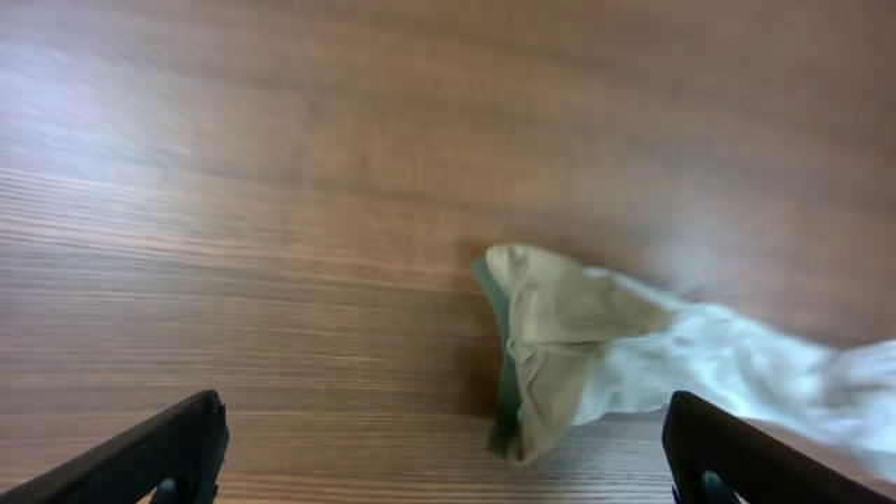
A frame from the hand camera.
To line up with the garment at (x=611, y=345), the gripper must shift right.
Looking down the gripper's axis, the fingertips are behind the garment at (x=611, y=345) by 18.3cm.
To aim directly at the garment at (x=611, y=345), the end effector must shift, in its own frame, down.
